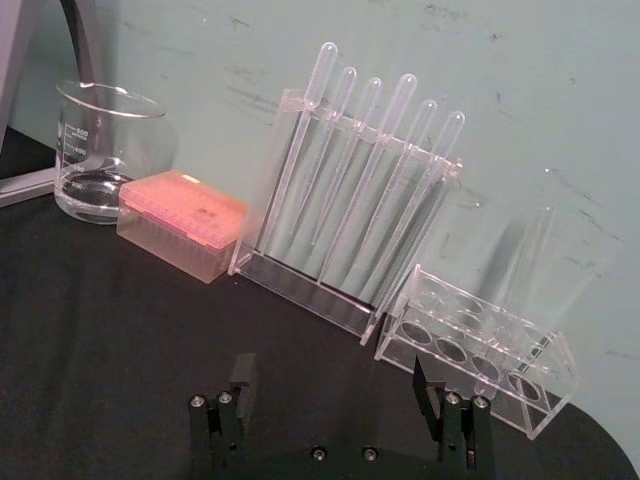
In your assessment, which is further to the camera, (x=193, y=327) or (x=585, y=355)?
(x=585, y=355)

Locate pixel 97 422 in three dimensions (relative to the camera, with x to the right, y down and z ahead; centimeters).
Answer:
(-12.9, 10.7, 22.9)

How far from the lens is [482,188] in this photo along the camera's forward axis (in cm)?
36.4

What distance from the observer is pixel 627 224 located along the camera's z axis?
0.34 metres

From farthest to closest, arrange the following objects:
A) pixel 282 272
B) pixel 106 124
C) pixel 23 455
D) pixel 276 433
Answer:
pixel 282 272
pixel 106 124
pixel 276 433
pixel 23 455

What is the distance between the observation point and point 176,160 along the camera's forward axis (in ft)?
1.48

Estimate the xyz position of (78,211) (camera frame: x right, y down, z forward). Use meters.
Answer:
(-0.234, -0.028, 0.383)

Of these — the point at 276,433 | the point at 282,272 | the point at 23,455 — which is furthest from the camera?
the point at 282,272

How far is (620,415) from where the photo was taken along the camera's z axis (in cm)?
40.6

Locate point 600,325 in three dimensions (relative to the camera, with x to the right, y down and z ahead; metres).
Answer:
(0.274, 0.083, 0.378)

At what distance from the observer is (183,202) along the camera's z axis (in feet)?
1.26

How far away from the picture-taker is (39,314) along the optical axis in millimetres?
278

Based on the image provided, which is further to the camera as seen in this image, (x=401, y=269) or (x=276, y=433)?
(x=401, y=269)

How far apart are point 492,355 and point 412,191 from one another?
0.571 ft

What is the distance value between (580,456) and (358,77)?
0.40 m

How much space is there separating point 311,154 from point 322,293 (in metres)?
0.15

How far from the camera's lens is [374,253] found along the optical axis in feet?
1.36

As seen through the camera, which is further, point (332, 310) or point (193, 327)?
point (332, 310)

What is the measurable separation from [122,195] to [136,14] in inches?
7.70

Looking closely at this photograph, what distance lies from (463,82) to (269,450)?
32.5cm

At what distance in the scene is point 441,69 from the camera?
338mm

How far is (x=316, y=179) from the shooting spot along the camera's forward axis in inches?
15.95

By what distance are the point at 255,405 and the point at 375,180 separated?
229 mm
